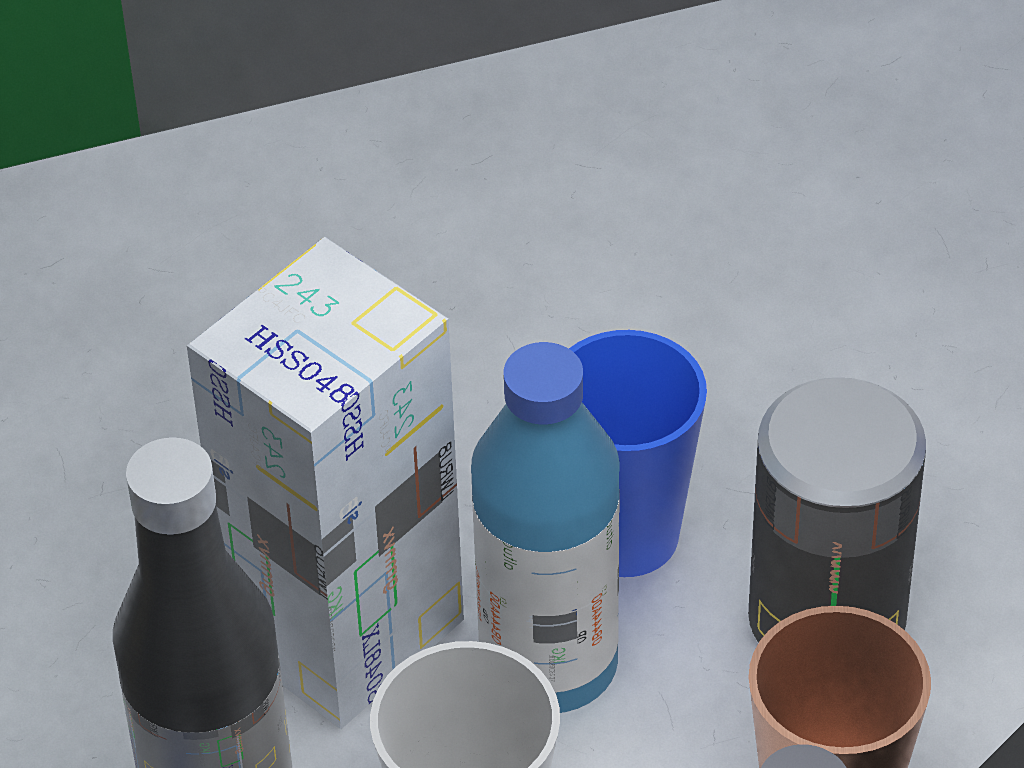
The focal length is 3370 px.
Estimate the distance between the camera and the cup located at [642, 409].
~1.42 metres
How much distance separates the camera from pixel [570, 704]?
~1.38 metres
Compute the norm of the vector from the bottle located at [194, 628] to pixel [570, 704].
~0.22 metres
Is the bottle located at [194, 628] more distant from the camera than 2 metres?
no
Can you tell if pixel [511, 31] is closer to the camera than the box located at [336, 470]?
no
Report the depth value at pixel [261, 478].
~1.29 metres
